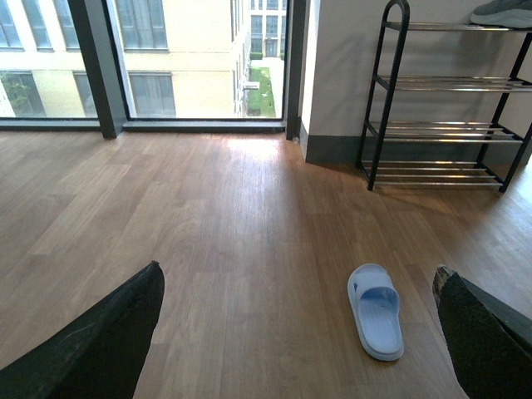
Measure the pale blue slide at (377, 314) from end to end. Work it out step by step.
Physical size ~ 21.7 cm
Opposite edges: (365, 265), (390, 360)
Size in the image = sqrt((390 - 365)**2 + (360 - 265)**2) = 98 px
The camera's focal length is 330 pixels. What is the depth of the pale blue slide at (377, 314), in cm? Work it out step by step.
Depth = focal length * physical size / size in the image = 330 * 21.7 / 98 = 73.1 cm
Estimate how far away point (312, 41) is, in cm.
123.6
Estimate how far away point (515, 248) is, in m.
0.902
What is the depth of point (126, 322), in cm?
7.8
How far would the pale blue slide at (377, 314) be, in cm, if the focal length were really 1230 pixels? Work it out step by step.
Depth = focal length * physical size / size in the image = 1230 * 21.7 / 98 = 272.4 cm
